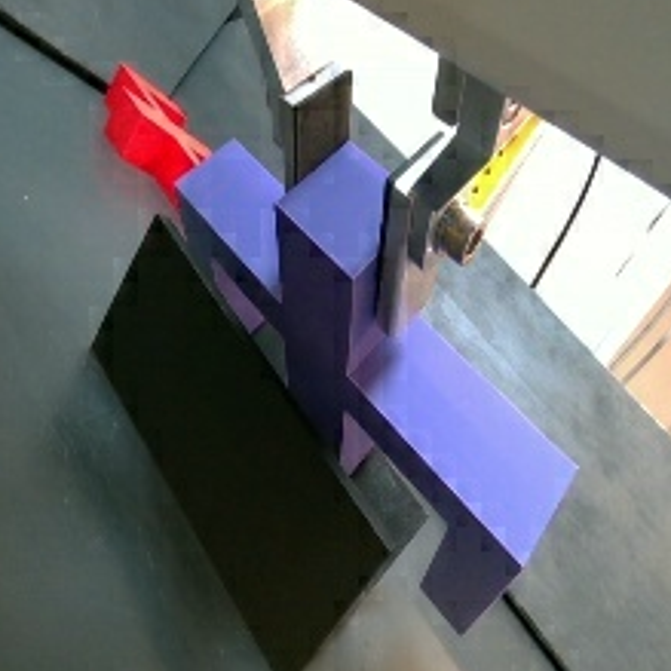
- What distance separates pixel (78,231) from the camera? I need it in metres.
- Roughly 0.235 metres.
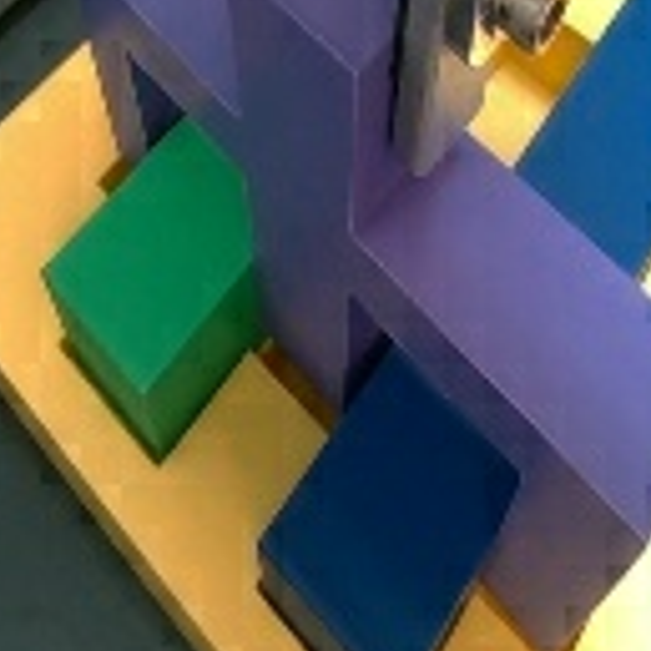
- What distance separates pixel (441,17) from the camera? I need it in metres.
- Roughly 0.111 metres.
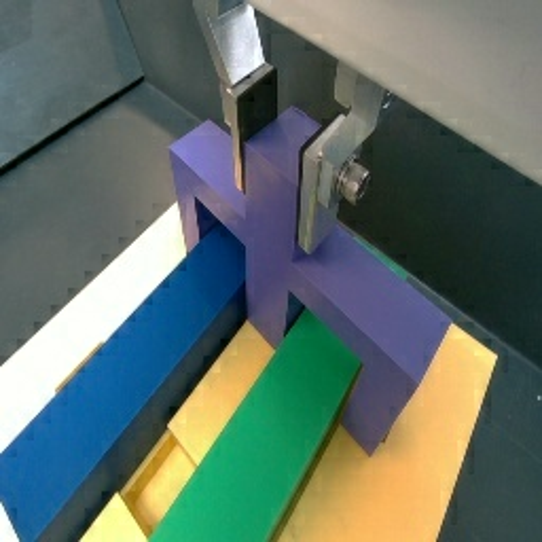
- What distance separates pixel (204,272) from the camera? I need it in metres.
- Roughly 0.195 metres.
